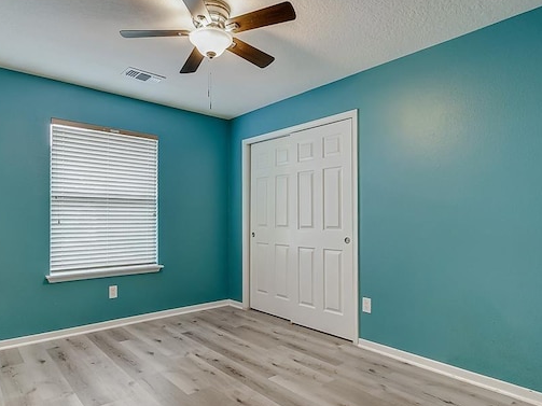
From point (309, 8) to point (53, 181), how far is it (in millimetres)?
2686

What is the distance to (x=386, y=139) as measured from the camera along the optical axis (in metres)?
3.15

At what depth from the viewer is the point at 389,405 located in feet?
7.37

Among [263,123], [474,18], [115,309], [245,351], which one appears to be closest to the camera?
[474,18]

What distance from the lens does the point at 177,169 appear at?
13.6ft

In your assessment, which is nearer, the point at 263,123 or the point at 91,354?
the point at 91,354

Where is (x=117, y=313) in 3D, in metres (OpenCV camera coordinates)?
(-1.59, 1.15, 3.62)

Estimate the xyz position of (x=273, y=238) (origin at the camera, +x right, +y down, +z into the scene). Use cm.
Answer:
(1, 41, 417)

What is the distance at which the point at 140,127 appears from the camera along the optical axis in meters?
3.84

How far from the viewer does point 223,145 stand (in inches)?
183

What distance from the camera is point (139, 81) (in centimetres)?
333

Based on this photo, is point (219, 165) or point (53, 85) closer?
point (53, 85)

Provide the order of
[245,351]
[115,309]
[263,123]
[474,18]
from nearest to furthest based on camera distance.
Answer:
[474,18], [245,351], [115,309], [263,123]

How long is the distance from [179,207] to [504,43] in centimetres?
330

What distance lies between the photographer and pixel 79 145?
3.39 meters

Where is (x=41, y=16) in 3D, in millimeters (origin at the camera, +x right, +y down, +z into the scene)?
(-1482, -1203, 2193)

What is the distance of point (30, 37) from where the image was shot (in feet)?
8.01

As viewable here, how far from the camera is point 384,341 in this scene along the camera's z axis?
122 inches

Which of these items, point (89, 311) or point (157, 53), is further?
point (89, 311)

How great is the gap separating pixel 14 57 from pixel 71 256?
1.81 m

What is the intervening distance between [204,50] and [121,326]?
2.86m

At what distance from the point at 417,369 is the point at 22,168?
3.66 metres

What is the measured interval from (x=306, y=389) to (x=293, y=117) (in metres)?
2.61
